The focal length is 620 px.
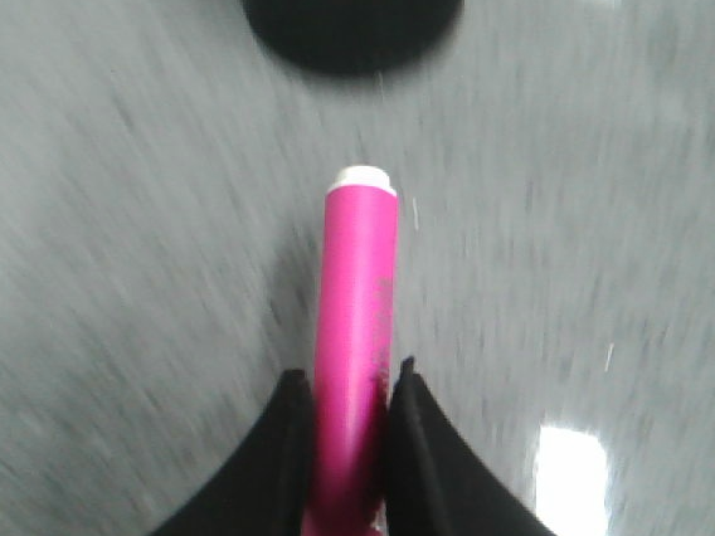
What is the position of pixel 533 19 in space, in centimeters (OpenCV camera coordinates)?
(6.6, -9.3, 23.0)

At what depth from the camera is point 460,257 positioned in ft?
0.681

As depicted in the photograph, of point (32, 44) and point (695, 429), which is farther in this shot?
point (32, 44)

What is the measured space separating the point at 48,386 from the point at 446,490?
0.536ft

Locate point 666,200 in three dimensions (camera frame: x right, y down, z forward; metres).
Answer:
(0.105, -0.023, 0.212)

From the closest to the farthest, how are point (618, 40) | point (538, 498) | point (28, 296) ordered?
point (538, 498), point (28, 296), point (618, 40)

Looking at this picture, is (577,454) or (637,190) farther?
(637,190)

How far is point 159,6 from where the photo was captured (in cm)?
23.5

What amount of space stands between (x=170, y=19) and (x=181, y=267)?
0.098 m

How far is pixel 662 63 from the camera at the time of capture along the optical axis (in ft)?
0.741

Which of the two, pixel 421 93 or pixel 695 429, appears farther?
pixel 421 93

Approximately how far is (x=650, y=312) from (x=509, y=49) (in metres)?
0.105

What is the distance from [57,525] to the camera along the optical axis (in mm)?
188

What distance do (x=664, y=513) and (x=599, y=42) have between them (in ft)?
0.527

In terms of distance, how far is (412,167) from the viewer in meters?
0.216

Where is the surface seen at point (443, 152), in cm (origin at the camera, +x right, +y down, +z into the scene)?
(3.0, -4.1, 21.8)

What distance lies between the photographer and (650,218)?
21.0 centimetres

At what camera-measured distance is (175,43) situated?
9.10 inches

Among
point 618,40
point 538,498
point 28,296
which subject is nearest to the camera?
point 538,498

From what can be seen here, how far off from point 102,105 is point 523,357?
172mm

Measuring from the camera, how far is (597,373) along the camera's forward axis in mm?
196

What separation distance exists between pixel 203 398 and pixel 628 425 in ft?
0.429

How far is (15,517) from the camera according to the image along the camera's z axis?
0.189 m
